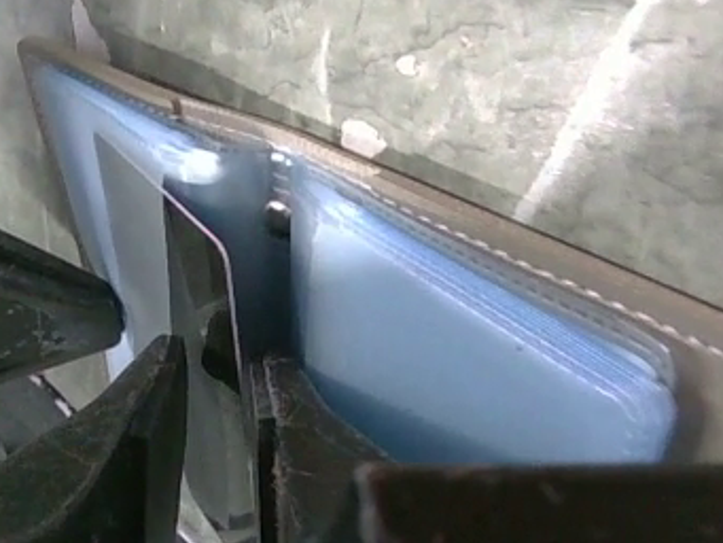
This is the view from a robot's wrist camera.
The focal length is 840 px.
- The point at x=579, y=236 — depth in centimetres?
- 10.0 cm
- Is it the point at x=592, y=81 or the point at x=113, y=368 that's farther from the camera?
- the point at x=113, y=368
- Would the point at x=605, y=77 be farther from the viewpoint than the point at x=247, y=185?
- no
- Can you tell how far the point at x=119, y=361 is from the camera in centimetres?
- 20.5 cm
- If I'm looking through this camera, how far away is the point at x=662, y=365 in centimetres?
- 9.1 cm
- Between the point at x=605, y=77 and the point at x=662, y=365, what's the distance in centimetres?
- 3.1 cm
